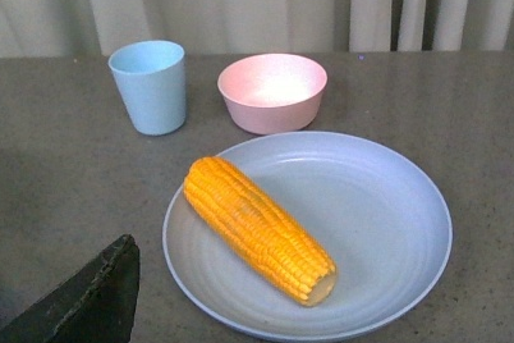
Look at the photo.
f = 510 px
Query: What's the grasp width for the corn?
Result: 4.7 centimeters.
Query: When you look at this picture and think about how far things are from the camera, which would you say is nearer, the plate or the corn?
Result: The corn.
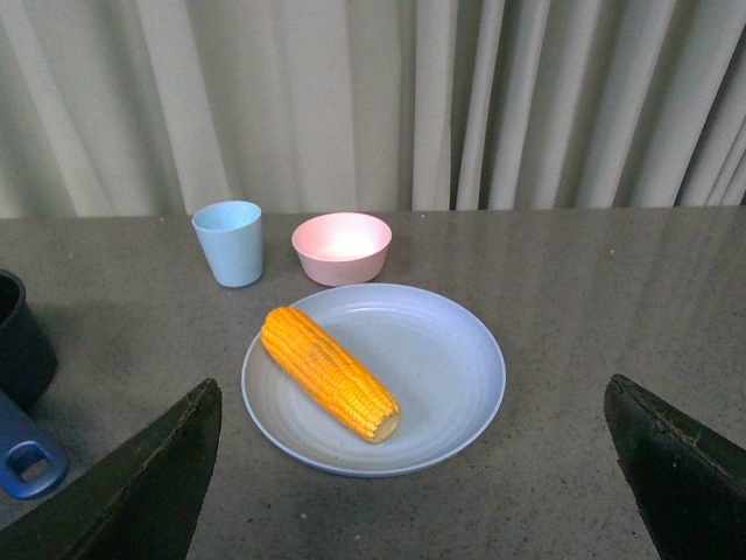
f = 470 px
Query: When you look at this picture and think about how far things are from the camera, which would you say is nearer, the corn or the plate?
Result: The corn.
